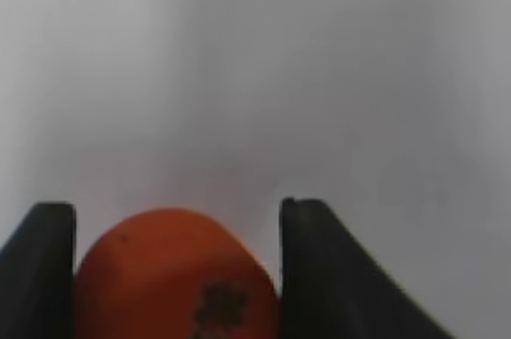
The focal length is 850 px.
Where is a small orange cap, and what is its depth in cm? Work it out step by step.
Position in the image: (172, 324)
Edges: (75, 327), (276, 327)
Size in the image = 276 - 75 = 201 px
True size ≈ 2.5 cm
Depth = focal length * true size / size in the image = 850 * 2.5 / 201 = 10.6 cm
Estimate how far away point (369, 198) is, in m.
0.125
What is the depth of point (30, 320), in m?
0.087
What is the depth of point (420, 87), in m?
0.125
